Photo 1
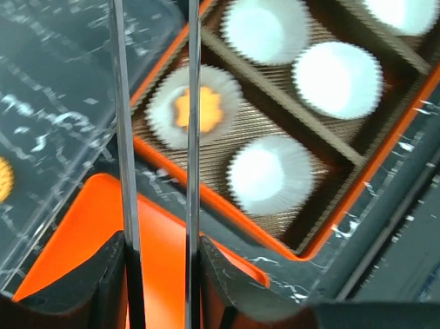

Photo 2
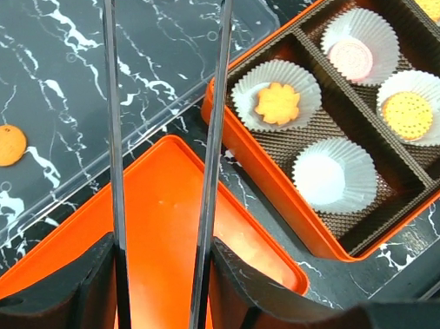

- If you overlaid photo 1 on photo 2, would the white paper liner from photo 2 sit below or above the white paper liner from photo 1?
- Above
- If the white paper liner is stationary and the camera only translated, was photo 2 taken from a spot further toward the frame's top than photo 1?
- No
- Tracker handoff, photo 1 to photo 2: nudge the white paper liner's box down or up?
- Up
